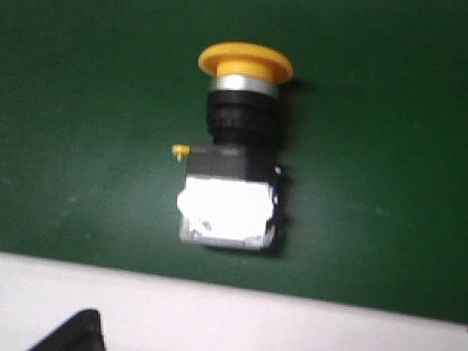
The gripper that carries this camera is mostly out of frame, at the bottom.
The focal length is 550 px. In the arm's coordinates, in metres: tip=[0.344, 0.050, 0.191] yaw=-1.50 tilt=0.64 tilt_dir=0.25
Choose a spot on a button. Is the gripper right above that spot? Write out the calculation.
Button: at (234, 150)
Spot straight below the gripper: (338, 344)
Offset right in the picture ≈ -0.031 m
Offset up in the picture ≈ 0.071 m
Picture right, in the arm's axes = (cos(yaw), sin(yaw)) = (cos(-1.50), sin(-1.50)) = (0.071, -0.997)
Picture up, in the arm's axes = (-sin(yaw), cos(yaw)) = (0.997, 0.071)
Move = offset right * picture right + offset up * picture up = -0.031 * (0.071, -0.997) + 0.071 * (0.997, 0.071) = (0.069, 0.036) m
New position = tip + move = (0.344, 0.050) + (0.069, 0.036) = (0.413, 0.086) m
Length of the move = sqrt(0.069^2 + 0.036^2) = 0.078 m
Lined up (within 0.02 m)? 0.078 >= 0.02, so no
